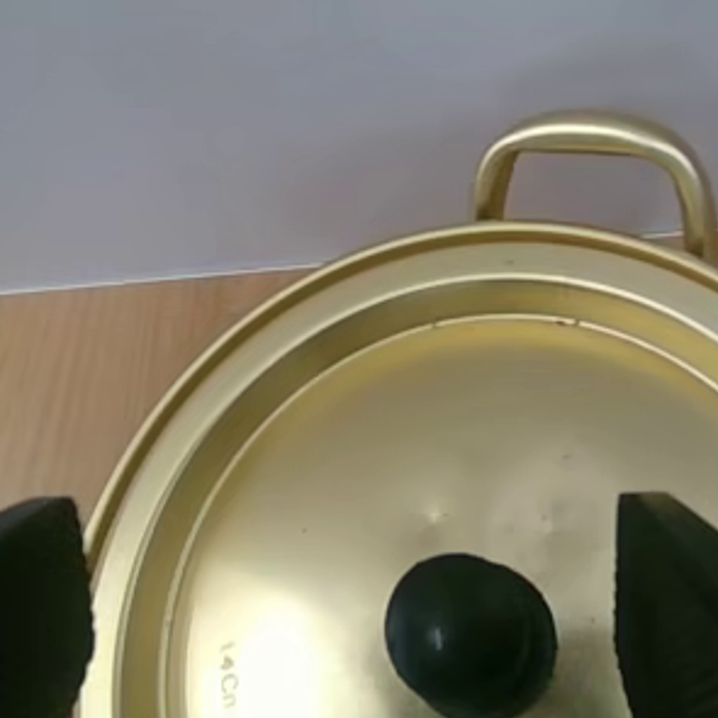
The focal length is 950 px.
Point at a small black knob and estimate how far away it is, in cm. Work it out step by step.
Location: (473, 636)
Endpoints: (408, 572), (535, 699)
Size in pixels = √((535 - 408)² + (699 - 572)²) = 180 px
True size ≈ 3.0 cm
Distance from the camera = focal length × true size / size in pixels = 950 × 3.0 / 180 = 15.8 cm
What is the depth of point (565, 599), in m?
0.17
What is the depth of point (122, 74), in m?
0.22
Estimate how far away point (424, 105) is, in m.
0.23
